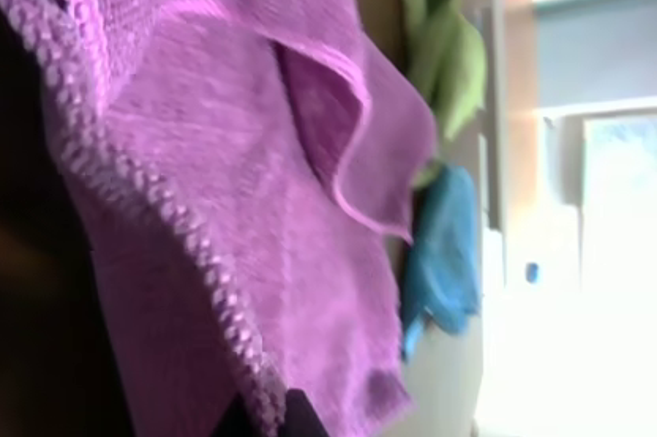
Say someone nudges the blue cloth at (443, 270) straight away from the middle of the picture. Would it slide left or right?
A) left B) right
B
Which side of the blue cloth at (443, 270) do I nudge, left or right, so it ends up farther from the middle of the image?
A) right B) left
B
